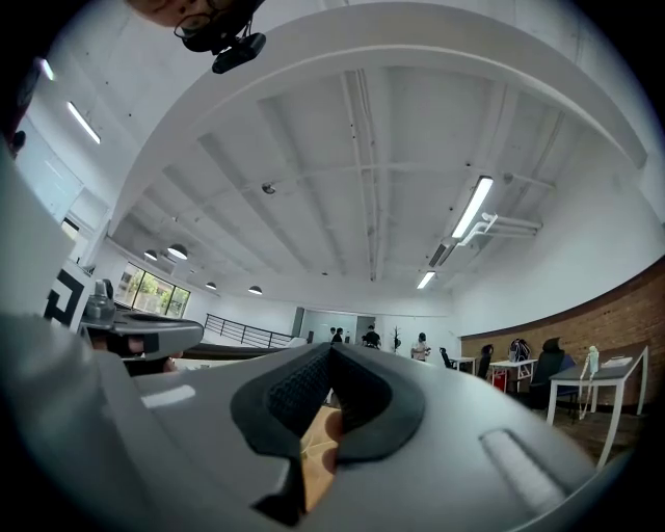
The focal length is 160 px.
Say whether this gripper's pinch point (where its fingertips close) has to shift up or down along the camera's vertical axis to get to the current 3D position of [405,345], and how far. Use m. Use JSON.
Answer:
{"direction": "down", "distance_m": 2.193}

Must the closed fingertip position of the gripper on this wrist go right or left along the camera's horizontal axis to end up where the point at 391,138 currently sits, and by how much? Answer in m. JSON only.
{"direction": "right", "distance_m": 0.676}

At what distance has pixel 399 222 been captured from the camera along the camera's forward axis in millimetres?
2750

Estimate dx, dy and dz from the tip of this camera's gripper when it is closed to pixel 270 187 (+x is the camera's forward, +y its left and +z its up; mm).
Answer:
(1575, 771, 1036)

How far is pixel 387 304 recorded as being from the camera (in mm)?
4790

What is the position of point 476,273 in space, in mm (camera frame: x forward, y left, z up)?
(3009, -3403, -117)

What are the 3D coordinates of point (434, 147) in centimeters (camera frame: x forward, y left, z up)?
(142.5, -121.7, 149.1)

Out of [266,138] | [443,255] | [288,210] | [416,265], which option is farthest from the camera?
[416,265]

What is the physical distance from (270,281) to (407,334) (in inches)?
207.08

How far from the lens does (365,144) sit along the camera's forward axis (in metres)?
1.614

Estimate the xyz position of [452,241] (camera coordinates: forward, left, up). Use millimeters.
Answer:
(2080, -1824, 426)

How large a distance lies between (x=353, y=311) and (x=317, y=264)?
1.940m

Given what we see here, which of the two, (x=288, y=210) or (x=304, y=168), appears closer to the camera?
(x=304, y=168)

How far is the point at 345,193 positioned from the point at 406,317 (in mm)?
3962

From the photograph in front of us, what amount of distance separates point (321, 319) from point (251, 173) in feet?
16.317

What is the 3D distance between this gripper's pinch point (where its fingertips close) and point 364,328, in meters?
5.430

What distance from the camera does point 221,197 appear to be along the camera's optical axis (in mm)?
2556

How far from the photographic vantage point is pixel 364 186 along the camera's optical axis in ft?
7.163

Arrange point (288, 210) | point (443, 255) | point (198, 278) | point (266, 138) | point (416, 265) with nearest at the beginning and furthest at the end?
point (266, 138) → point (443, 255) → point (288, 210) → point (416, 265) → point (198, 278)

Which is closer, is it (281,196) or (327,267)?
(281,196)

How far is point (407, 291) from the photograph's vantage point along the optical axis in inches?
186.93

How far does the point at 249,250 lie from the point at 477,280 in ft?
20.010

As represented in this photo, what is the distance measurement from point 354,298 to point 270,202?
3816mm

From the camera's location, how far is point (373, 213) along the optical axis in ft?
8.212

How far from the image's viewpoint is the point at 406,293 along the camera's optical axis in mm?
4734

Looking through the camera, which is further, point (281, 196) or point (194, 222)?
point (194, 222)

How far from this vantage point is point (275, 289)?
18.941 ft
